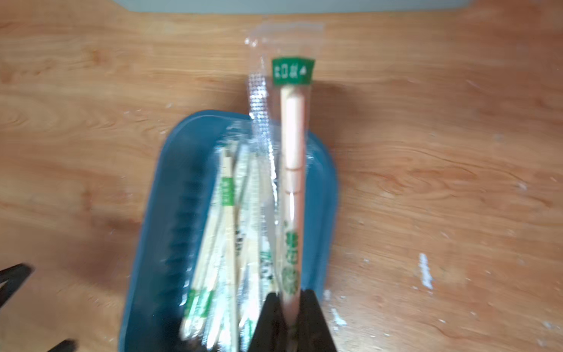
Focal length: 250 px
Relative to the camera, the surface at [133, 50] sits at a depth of 0.343 meters.
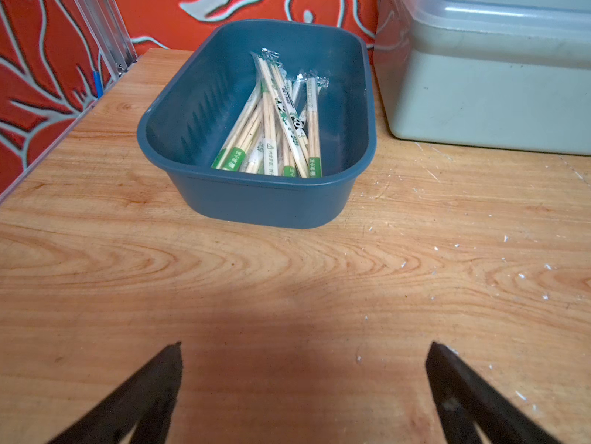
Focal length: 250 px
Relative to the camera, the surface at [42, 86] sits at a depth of 0.296 meters.
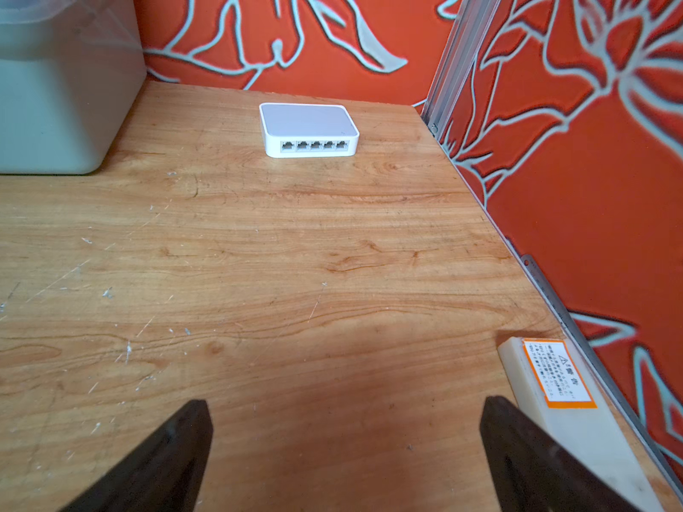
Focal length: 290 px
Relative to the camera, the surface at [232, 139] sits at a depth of 0.313 meters.
